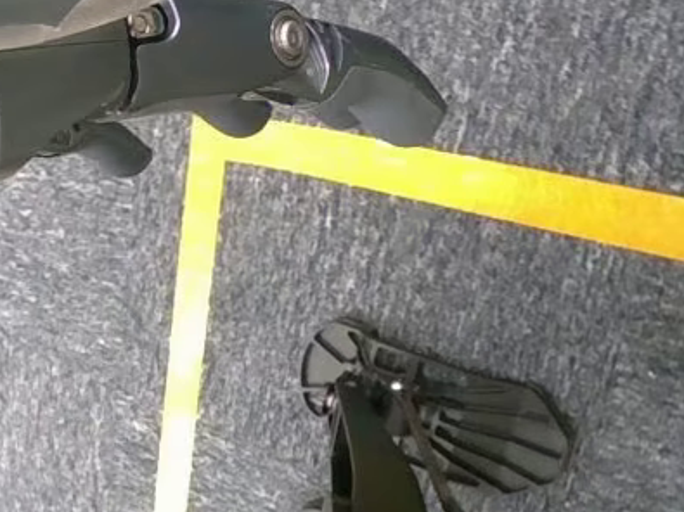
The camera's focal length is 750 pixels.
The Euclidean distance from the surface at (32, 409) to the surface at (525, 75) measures 703 mm.
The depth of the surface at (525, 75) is 665 mm.
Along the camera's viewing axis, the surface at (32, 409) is 918 mm out.
